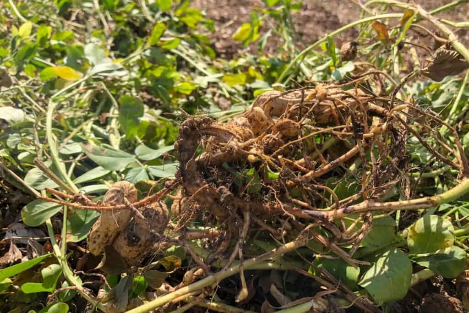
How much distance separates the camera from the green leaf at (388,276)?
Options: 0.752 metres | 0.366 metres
0.366 metres
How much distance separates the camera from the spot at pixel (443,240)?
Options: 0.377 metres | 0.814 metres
0.377 metres
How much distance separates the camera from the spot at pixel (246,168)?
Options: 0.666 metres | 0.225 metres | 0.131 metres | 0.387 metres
0.387 metres
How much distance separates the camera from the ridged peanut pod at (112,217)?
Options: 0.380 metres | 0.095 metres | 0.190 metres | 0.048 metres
0.380 metres
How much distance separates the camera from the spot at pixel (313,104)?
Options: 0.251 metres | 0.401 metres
0.401 metres
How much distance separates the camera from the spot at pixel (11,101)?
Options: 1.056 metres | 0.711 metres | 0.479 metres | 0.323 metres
0.479 metres
